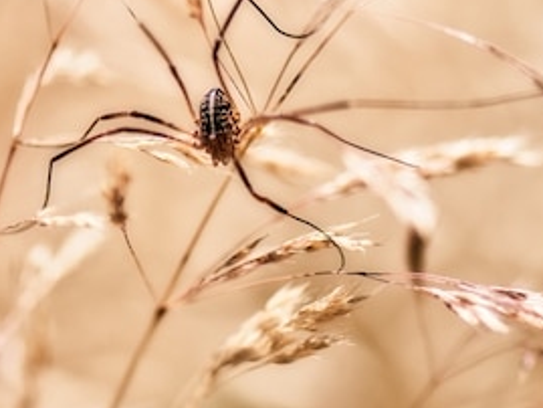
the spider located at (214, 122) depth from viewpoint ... 13 cm.
